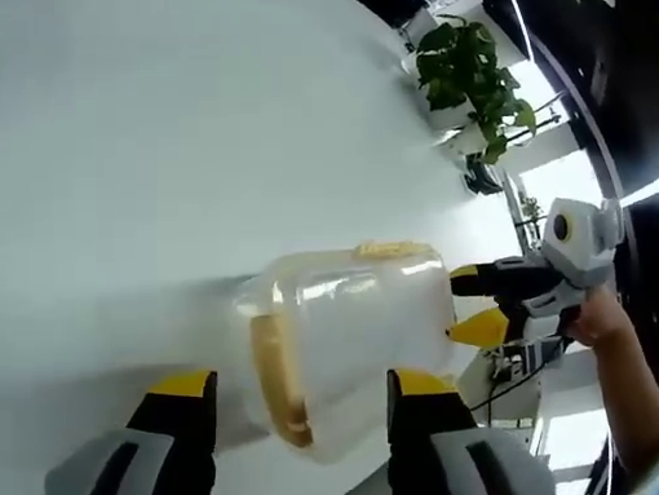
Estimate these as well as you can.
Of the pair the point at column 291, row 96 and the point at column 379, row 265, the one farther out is the point at column 291, row 96.
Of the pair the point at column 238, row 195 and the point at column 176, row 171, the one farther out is the point at column 238, row 195.
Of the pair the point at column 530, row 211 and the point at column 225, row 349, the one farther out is the point at column 530, row 211.
